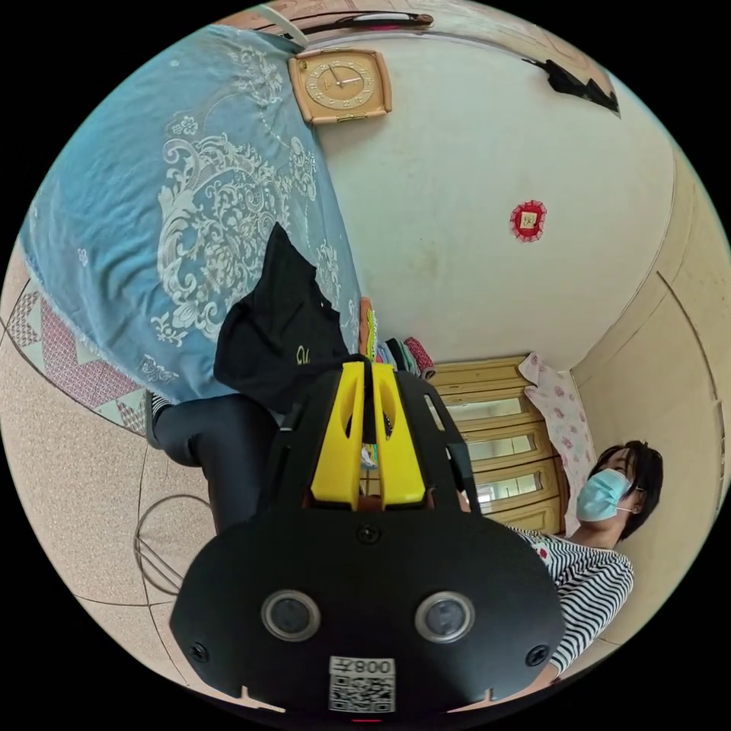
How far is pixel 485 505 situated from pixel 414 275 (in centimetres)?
197.6

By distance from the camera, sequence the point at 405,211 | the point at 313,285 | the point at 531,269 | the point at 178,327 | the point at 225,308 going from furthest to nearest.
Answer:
1. the point at 531,269
2. the point at 405,211
3. the point at 313,285
4. the point at 225,308
5. the point at 178,327

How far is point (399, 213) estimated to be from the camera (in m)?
0.963

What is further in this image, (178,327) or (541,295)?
(541,295)

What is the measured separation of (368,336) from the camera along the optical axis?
1264 mm

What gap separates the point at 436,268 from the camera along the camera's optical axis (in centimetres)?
127.2

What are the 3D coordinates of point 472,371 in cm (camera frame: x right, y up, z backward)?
(110.6, -0.8, -211.0)

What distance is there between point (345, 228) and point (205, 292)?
1.076 m

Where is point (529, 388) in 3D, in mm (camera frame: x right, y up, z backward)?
(1682, -182, -1848)

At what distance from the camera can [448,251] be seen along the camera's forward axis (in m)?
1.152

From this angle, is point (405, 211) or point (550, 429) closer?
point (405, 211)

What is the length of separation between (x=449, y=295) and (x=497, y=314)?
51.8cm

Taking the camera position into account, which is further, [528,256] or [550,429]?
[550,429]

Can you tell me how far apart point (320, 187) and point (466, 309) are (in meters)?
1.373

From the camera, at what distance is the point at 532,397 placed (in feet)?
5.870

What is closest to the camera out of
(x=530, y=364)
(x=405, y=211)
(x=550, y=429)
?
(x=405, y=211)

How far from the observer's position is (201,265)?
8.27 inches

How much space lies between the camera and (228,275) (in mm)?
270

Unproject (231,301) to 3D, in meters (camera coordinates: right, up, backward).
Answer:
(-0.209, 0.105, -0.276)

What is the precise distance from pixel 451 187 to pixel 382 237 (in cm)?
48.4

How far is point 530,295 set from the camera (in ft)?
4.508

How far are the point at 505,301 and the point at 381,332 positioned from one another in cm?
109.2

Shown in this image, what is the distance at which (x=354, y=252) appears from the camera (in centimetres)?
117.9
